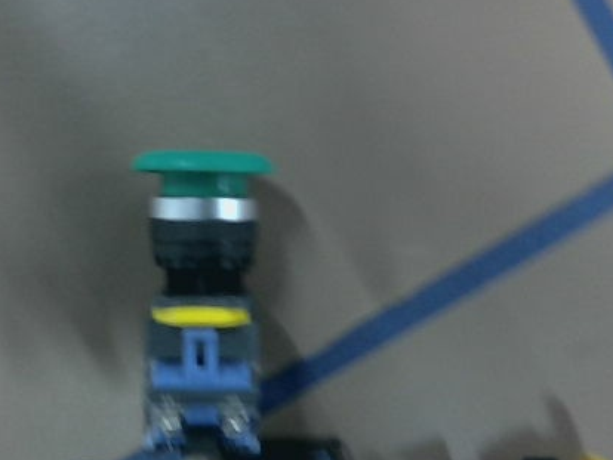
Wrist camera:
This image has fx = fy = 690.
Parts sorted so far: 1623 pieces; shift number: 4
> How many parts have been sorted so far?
So far, 1623 pieces have been sorted.
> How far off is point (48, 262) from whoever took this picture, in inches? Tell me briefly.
8.0 in from the camera.
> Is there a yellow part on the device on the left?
Yes, there is a yellow strip across its body.
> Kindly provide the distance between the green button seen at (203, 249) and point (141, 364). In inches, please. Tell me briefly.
Around 1.8 in.
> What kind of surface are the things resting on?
A plain grey surface with blue lines
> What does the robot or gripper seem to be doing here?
It seems to be approaching or handling a push-button switch lying on a flat surface.
